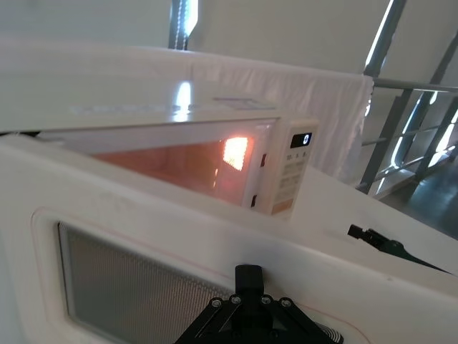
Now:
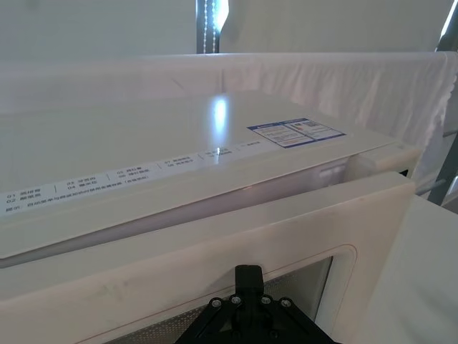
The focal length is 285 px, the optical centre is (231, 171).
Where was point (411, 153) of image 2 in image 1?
[313, 122]
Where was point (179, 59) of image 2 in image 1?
[159, 51]
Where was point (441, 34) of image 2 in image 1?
[366, 63]
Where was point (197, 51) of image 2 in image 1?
[169, 48]
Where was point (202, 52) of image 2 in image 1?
[174, 48]
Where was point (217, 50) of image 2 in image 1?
[185, 50]
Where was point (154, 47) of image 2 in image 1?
[133, 40]
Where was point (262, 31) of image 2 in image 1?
[223, 40]
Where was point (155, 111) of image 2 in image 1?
[144, 83]
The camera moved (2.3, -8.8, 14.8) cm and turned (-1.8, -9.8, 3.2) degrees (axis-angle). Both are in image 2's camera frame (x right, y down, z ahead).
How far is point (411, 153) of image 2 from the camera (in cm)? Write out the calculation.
Match in image 1: (313, 122)
Lens distortion: small
Without the rotation = (313, 122) rotated by (1.8, 9.8, -3.2) degrees = (366, 103)
Disparity in y = 103 - 153 = -50 px
Pixels from centre = 103 - 171 = -68 px
Depth = (focal length × move down - pixels from centre × move ahead) / disparity = (285 × (-8.8) - (-68) × 14.8) / (-50) = (-2508 - (-1006.4)) / (-50) = -1501.6 / (-50) = 30.0 cm
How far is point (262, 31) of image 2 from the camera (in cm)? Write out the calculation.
Match in image 1: (223, 40)
Lens distortion: small
Without the rotation = (223, 40) rotated by (1.8, 9.8, -3.2) degrees = (264, 27)
Disparity in y = 27 - 31 = -4 px, too small to triangulate
Estimated depth ≈ 80.4 cm
